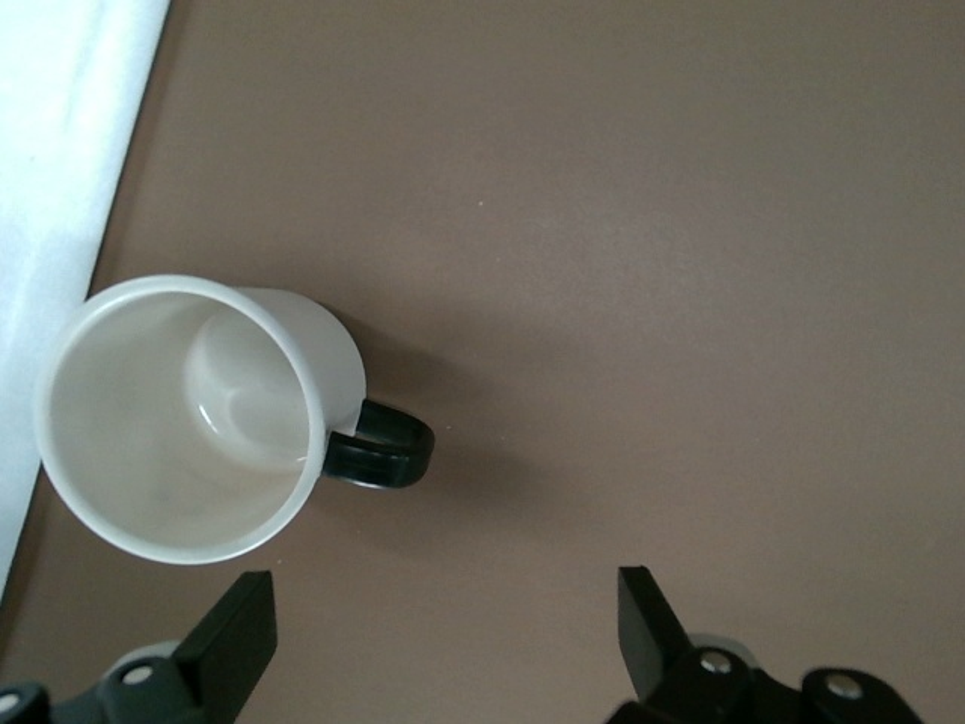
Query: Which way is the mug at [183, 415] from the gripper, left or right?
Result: Left
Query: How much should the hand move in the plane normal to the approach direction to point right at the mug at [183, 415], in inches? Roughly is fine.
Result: Left: 5 inches / up: 1 inch
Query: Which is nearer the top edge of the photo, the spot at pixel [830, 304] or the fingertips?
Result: The spot at pixel [830, 304]
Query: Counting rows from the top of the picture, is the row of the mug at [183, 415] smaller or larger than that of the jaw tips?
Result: Smaller
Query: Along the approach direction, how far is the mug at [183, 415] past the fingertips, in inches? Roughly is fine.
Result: About 4 inches
